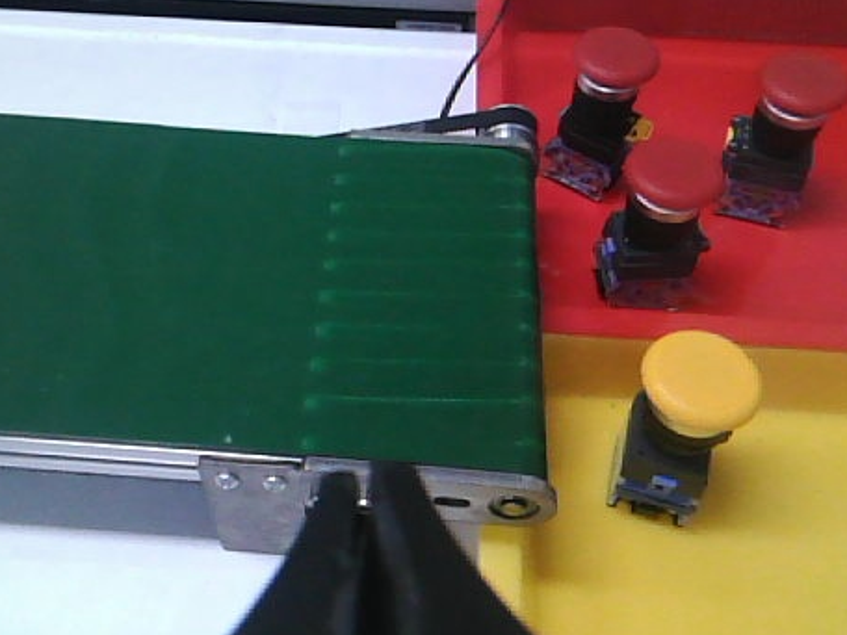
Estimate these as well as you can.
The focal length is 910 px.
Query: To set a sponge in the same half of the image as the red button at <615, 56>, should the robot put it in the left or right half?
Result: right
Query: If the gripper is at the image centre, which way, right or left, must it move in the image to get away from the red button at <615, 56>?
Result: left
